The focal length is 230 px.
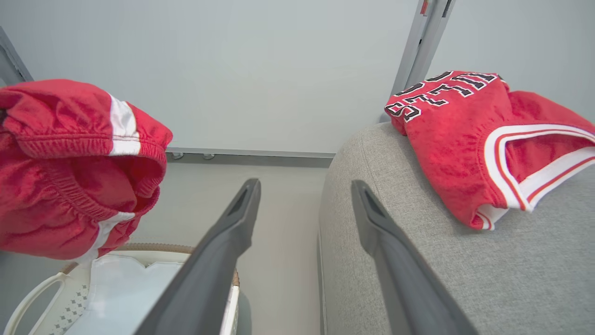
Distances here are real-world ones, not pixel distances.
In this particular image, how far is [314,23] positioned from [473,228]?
499mm

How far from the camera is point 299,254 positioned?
21.43 inches

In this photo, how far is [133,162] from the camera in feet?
0.767

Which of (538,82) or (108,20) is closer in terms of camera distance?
(108,20)

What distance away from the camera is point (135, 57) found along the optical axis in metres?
0.540

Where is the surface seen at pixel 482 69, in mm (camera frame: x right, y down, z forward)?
(471, -247, 559)

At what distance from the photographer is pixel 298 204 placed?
0.662 metres

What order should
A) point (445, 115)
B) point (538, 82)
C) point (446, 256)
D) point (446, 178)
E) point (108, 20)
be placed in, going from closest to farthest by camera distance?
point (446, 256)
point (446, 178)
point (445, 115)
point (108, 20)
point (538, 82)

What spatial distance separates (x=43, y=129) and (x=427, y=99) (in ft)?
1.262

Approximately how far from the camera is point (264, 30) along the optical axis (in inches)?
20.04

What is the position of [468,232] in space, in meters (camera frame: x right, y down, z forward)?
(0.155, 0.060, 0.202)

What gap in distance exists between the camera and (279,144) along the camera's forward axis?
71.3 cm

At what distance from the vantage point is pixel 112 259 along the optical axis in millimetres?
384

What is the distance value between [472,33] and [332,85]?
0.340 m

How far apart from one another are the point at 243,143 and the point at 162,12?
370mm

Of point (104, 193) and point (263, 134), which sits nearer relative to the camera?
point (104, 193)

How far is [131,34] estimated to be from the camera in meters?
0.506

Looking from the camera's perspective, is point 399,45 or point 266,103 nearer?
point 399,45

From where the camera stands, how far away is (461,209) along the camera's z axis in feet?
0.648

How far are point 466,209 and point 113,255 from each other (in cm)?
51.7

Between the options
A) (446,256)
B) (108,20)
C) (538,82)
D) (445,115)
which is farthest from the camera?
(538,82)

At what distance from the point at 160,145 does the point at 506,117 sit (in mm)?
362

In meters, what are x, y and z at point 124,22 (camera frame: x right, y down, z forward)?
(-0.388, -0.323, 0.491)
